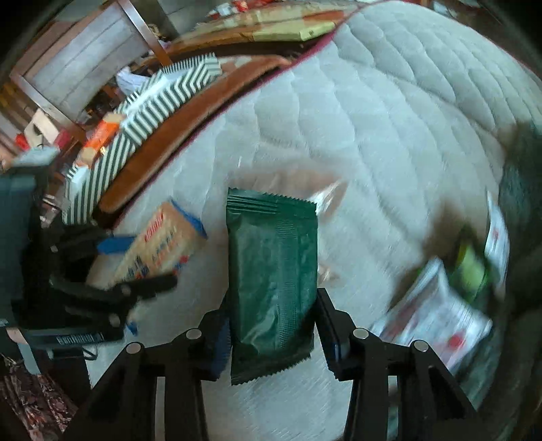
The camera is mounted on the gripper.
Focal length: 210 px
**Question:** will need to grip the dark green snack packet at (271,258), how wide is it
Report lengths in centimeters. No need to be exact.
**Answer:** 4 cm

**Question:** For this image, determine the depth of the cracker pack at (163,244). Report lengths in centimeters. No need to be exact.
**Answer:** 16 cm

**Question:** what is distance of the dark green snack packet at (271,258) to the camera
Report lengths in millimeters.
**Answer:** 95 mm

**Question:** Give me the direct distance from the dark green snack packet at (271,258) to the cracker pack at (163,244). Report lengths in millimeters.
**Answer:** 108 mm

